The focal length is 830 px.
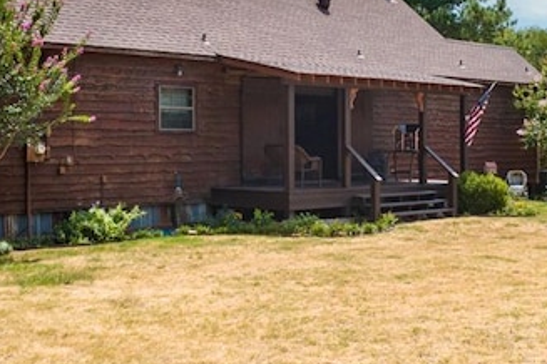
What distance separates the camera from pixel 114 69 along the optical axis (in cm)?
1408

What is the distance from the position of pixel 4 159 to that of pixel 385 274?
662 cm

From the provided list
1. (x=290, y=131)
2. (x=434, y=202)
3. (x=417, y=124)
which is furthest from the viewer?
(x=417, y=124)

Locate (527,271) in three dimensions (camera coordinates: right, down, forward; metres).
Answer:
(2.99, 1.05, 9.81)

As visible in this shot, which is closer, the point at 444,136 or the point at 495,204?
the point at 495,204

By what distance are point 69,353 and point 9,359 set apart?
42 centimetres

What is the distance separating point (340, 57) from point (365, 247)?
6727 millimetres

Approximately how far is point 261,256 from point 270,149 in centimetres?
542

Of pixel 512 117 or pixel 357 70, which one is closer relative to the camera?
pixel 357 70

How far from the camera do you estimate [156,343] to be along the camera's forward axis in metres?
6.62

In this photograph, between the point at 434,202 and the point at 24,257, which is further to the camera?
the point at 434,202

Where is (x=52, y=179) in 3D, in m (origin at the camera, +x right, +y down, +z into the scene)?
(-3.56, -0.05, 13.63)

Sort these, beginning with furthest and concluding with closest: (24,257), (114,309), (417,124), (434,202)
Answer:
(417,124) > (434,202) > (24,257) > (114,309)

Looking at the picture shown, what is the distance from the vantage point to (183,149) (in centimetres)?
1519

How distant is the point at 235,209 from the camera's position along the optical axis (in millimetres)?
15533

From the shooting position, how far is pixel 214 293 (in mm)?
8725

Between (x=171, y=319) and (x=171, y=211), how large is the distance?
7.77 meters

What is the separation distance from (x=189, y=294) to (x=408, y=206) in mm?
8717

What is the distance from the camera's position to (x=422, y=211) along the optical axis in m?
16.5

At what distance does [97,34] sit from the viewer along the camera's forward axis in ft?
45.5

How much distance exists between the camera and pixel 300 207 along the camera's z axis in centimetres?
1468

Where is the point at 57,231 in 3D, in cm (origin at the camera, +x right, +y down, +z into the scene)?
(-334, 75, 1315)

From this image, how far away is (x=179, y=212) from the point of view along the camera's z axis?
15.2 meters
